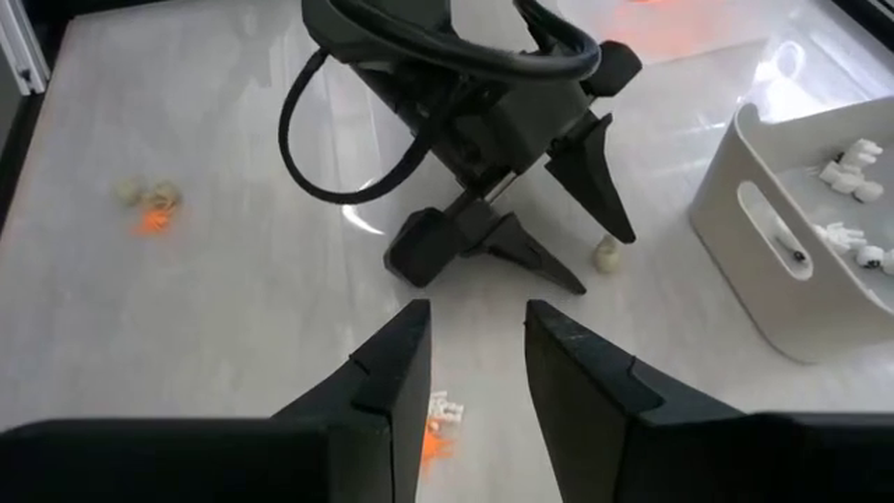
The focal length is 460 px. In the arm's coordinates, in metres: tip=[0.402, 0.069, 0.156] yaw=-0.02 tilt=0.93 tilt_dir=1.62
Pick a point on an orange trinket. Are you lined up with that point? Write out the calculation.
Orange trinket: pixel (440, 418)
Where the gripper would land, going straight down: (491, 442)
Gap right in the picture ≈ -0.026 m
Gap up in the picture ≈ 0.011 m
Picture right, in the arm's axes = (cos(yaw), sin(yaw)) = (cos(-0.02), sin(-0.02)) = (1.000, -0.020)
Picture up, in the arm's axes = (-sin(yaw), cos(yaw)) = (0.020, 1.000)
Move = gap right × picture right + gap up × picture up = -0.026 × (1.000, -0.020) + 0.011 × (0.020, 1.000) = (-0.026, 0.012) m
Target = tip + move = (0.402, 0.069) + (-0.026, 0.012) = (0.376, 0.081) m
Length of the move = √((-0.026)² + 0.012²) = 0.029 m
Lined up (within 0.02 m)? 0.029 ≥ 0.02, so no
